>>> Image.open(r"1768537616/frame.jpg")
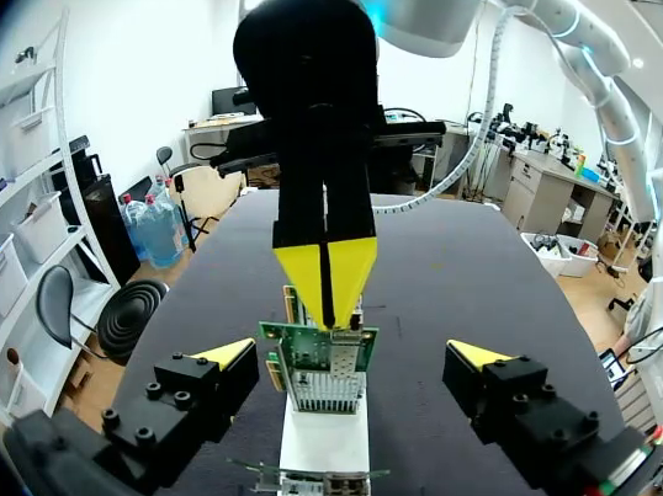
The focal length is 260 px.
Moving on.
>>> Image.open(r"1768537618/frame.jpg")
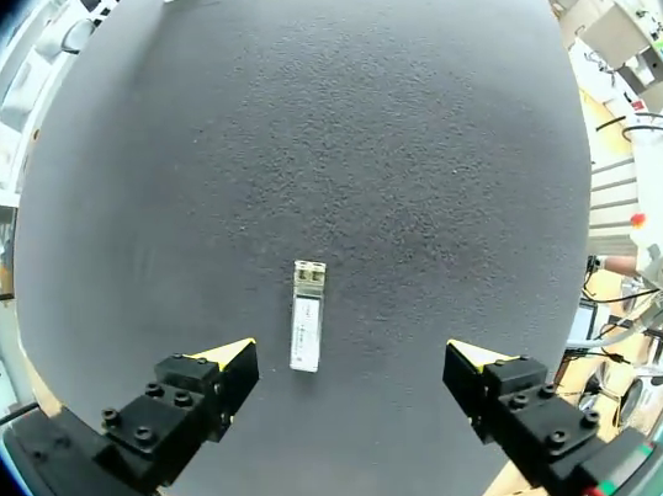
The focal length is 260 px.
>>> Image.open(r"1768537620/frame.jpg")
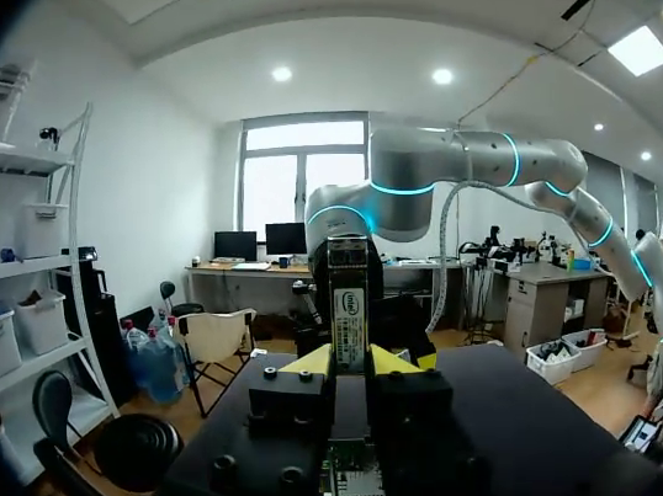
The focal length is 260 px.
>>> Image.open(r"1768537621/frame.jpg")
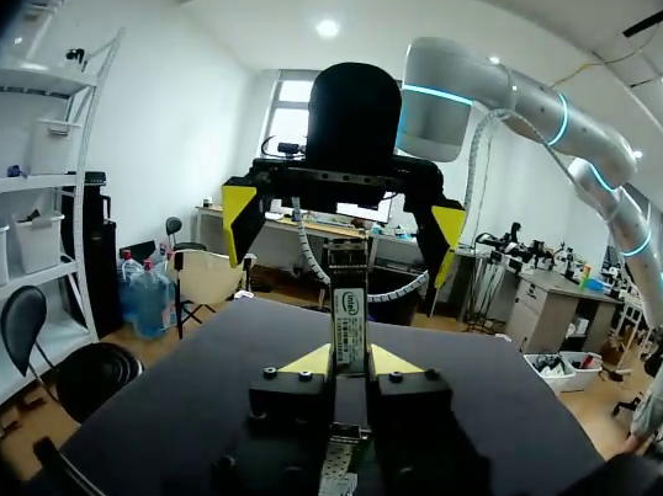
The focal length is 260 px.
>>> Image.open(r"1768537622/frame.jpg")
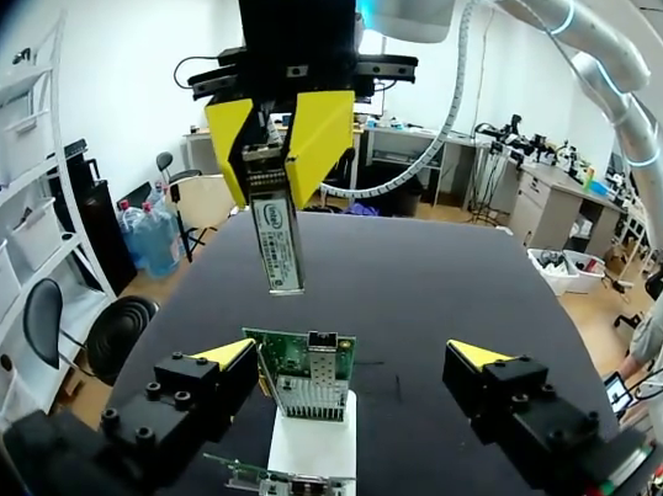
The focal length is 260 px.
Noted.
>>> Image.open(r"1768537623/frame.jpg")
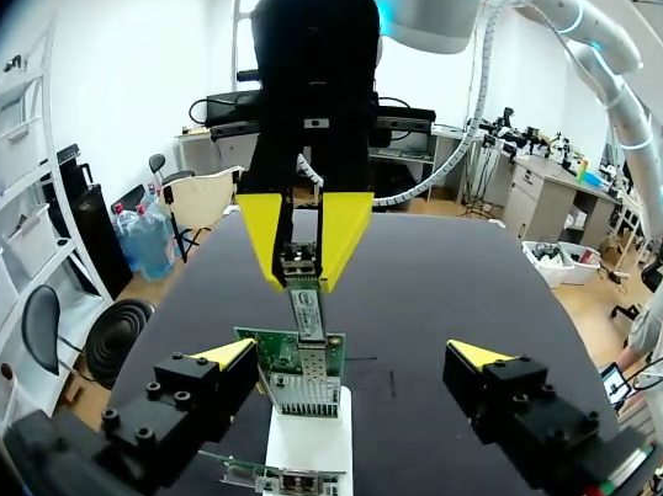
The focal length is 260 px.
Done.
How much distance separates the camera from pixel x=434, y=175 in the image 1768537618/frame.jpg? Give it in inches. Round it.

5 inches.

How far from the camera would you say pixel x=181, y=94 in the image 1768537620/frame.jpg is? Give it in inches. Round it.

82 inches.

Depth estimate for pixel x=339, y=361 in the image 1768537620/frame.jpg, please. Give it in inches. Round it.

4 inches.

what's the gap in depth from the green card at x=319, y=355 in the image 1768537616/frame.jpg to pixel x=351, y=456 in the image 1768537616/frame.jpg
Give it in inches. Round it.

1 inch.

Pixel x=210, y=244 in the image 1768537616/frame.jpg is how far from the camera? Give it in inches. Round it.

18 inches.

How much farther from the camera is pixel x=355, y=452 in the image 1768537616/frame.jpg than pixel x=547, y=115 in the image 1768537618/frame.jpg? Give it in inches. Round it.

2 inches.

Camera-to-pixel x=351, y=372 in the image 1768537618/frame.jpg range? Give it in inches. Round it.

5 inches.

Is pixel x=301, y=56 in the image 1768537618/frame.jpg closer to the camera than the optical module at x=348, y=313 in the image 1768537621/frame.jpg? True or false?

False.

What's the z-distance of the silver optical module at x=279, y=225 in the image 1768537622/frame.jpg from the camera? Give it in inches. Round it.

3 inches.

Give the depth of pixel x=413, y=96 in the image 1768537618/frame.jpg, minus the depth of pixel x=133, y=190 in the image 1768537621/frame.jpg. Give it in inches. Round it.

-60 inches.

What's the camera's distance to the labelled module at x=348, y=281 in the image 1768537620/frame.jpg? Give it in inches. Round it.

4 inches.

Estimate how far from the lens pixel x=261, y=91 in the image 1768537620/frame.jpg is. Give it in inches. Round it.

92 inches.

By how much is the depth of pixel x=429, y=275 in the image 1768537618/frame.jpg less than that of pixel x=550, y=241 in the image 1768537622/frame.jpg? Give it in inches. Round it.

51 inches.

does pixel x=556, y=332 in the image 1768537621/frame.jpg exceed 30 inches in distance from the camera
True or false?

True.

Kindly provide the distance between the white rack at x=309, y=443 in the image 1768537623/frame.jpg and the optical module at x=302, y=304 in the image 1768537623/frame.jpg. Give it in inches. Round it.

7 inches.

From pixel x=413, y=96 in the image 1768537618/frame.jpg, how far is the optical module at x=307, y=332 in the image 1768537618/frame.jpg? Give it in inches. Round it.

6 inches.

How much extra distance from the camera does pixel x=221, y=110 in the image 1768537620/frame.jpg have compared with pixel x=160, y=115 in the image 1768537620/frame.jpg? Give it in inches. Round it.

29 inches.

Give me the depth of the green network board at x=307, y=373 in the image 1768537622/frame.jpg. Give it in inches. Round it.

6 inches.

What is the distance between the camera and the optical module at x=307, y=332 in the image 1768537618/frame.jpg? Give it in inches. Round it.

5 inches.

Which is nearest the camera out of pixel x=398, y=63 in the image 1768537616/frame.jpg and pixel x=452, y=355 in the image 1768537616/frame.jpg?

Pixel x=452, y=355 in the image 1768537616/frame.jpg.

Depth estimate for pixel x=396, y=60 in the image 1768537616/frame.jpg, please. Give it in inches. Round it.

87 inches.

